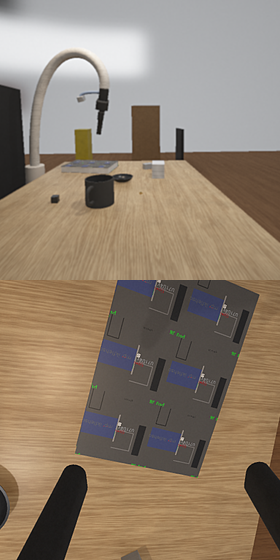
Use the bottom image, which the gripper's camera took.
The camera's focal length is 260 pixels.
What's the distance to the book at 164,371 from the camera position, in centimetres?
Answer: 30.8 cm
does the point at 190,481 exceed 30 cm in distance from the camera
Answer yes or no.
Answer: yes
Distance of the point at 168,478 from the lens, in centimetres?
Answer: 37.3 cm
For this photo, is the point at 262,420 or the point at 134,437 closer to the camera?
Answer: the point at 134,437
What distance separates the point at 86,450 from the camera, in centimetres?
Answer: 31.1 cm
